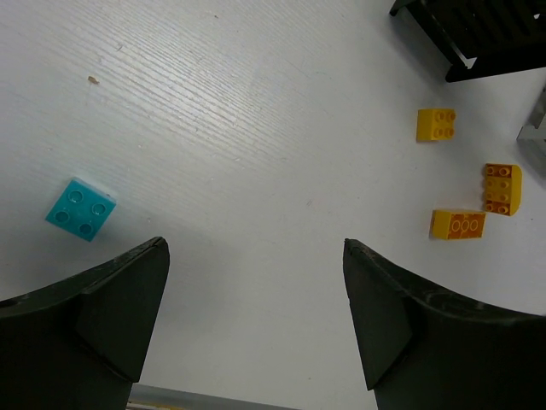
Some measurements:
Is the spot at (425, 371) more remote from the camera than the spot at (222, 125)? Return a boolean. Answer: false
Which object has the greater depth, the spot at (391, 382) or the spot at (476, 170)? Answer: Between the spot at (476, 170) and the spot at (391, 382), the one that lies farther from the camera is the spot at (476, 170).
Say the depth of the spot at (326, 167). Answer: The estimated depth of the spot at (326, 167) from the camera is 0.317 m.
